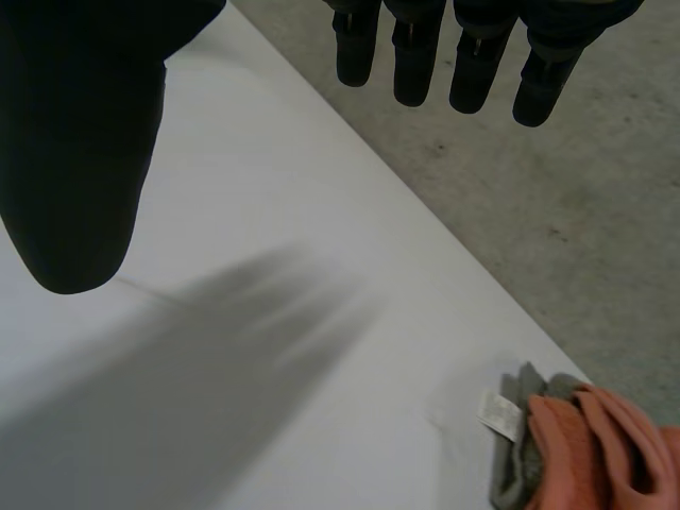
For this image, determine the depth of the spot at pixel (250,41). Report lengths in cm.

64.9

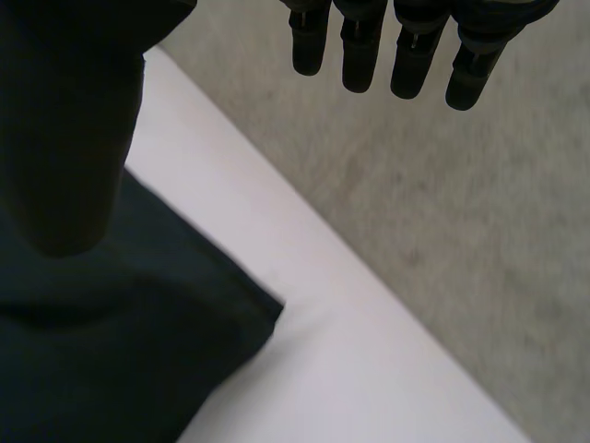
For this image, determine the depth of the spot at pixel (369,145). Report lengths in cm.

64.6

